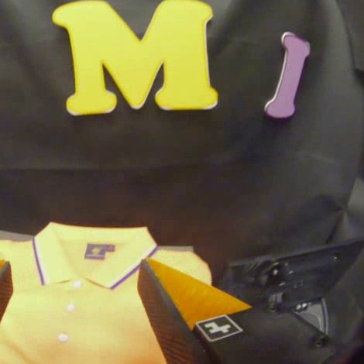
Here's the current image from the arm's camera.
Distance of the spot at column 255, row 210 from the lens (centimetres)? 84.4cm
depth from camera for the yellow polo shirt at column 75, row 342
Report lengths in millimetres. 159mm
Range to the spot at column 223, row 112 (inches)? 24.6in
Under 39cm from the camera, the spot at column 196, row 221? nope
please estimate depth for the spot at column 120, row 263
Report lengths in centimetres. 27.8cm
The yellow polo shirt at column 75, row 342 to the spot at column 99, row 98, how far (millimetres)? 534mm
